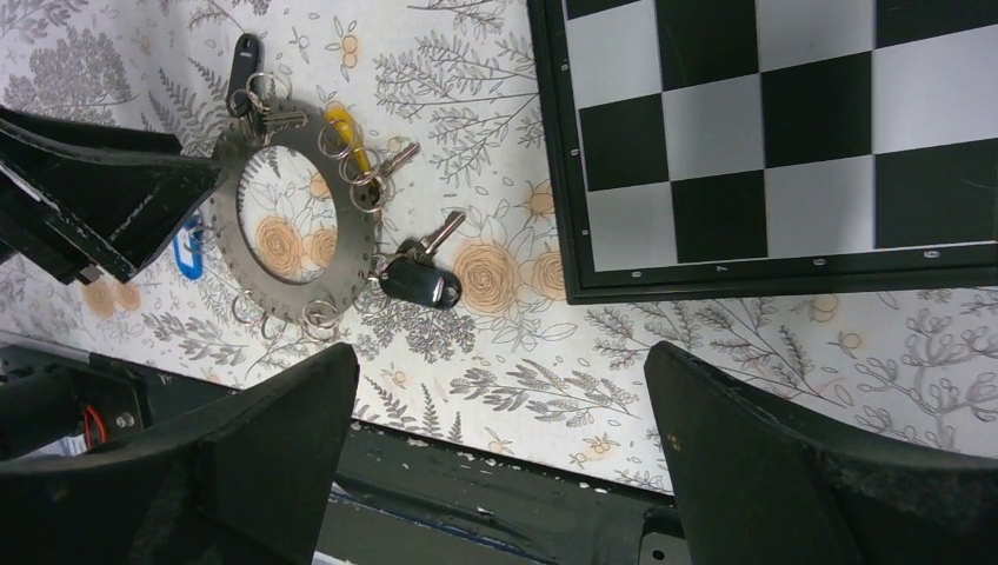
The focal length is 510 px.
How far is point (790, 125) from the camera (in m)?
0.19
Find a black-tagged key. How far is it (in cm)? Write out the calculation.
Position in the image: (417, 283)
Endpoints: (382, 271), (459, 297)
Apparent size = √((459 - 382)² + (297 - 271)²) = 81 px
Physical size ≈ 4.7 cm
Depth = focal length × physical size / apparent size = 510 × 4.7 / 81 = 29.6 cm
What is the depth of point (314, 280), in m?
0.32
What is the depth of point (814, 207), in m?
0.19
